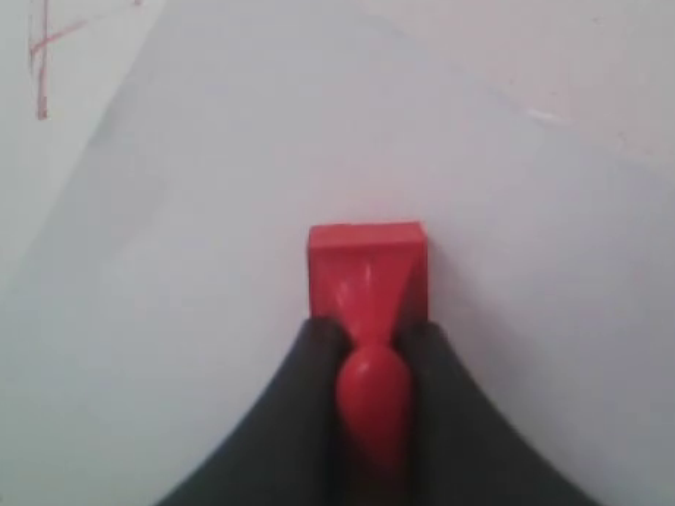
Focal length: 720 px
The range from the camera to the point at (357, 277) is 11.6 centimetres.
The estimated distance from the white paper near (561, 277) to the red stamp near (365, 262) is 7.6 centimetres.
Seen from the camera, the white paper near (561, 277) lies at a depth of 17.3 centimetres.
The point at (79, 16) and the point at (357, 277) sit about 10.2 centimetres from each other.
